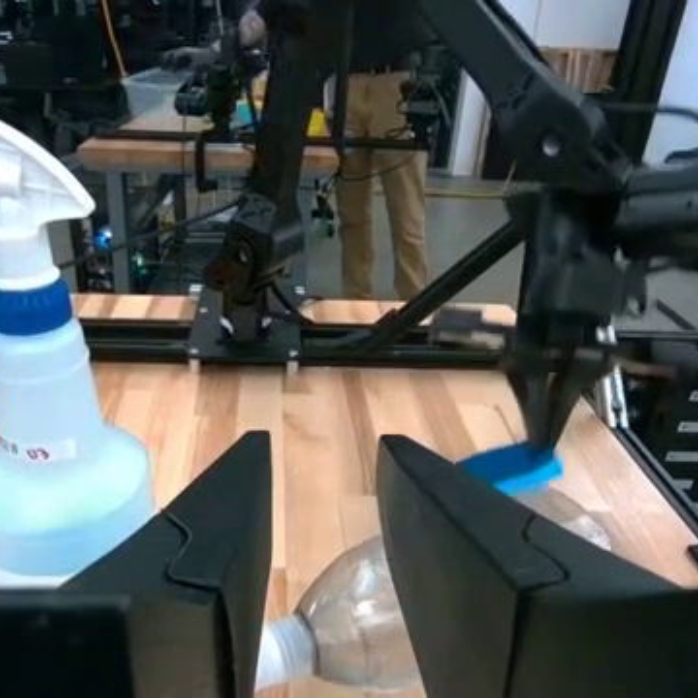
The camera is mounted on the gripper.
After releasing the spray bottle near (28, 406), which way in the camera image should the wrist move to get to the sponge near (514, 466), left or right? right
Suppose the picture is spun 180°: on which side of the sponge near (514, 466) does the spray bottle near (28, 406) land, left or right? right
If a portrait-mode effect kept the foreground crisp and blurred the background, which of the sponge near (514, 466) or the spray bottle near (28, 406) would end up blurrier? the sponge
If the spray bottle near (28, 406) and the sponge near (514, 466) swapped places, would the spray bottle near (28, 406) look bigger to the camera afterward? no
